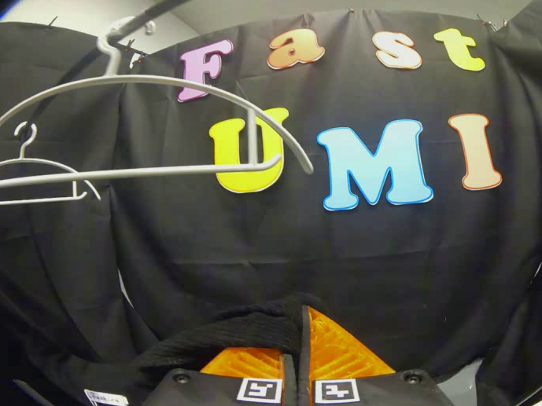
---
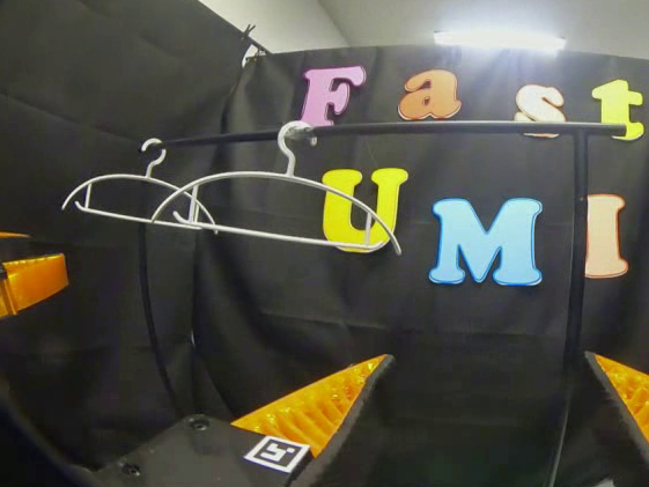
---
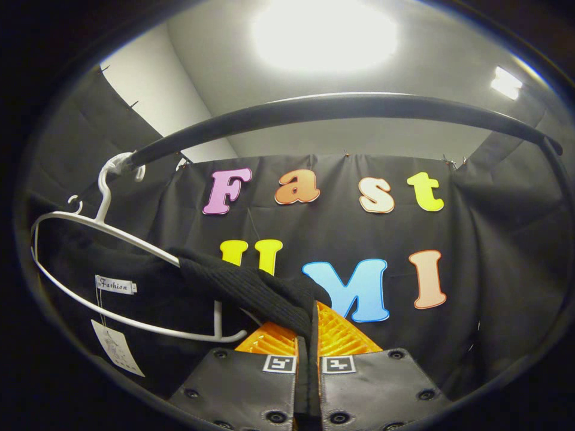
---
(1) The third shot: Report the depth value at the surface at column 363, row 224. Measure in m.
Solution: 0.777m, roughly.
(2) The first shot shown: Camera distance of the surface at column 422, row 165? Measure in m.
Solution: Its depth is about 0.657m.
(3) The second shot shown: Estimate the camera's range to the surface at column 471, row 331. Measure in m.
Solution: Maybe 0.994m.
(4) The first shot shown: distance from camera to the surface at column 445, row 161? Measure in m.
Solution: I'd estimate 0.631m.
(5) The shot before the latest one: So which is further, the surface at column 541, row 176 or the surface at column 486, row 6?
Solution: The surface at column 486, row 6, it's more distant.
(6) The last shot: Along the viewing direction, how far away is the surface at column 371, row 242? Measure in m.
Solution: 0.724m.
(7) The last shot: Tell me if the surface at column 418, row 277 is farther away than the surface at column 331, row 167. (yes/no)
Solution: no
